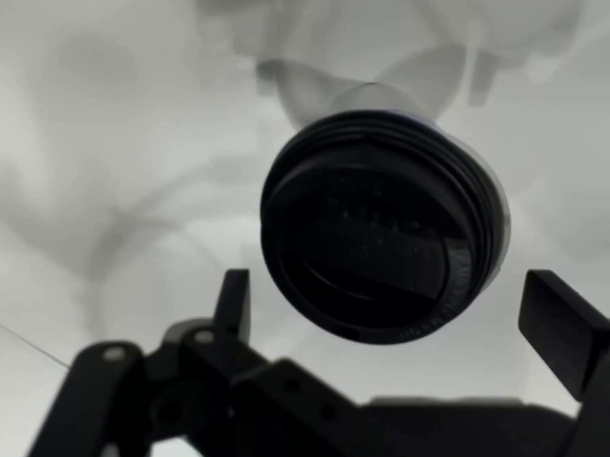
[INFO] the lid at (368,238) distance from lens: 15 cm
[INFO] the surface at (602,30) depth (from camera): 22 cm
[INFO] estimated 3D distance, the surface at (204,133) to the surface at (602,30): 18 cm
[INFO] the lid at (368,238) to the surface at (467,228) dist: 3 cm
